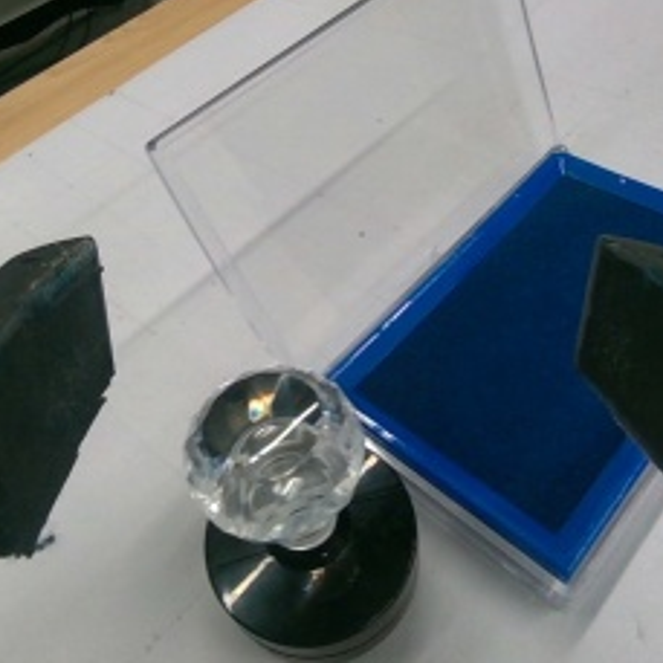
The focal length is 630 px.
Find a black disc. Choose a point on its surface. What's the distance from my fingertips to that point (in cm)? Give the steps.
Where the fingertips would meet: at (341, 289), depth ≈ 10.8 cm
Black disc: at (319, 597), depth ≈ 14.3 cm
Forward = object depth − fingertip depth = 14.3 − 10.8 = 3.5 cm
Right of the fingertips ≈ -0.3 cm
Down from the fingertips ≈ 6.9 cm
Straight-line distance = √(forward² + right² + down²) = √(3.5² + (-0.3)² + 6.9²) = 7.7 cm
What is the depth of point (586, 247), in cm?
20.6
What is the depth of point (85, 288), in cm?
9.4
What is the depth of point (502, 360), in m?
0.184
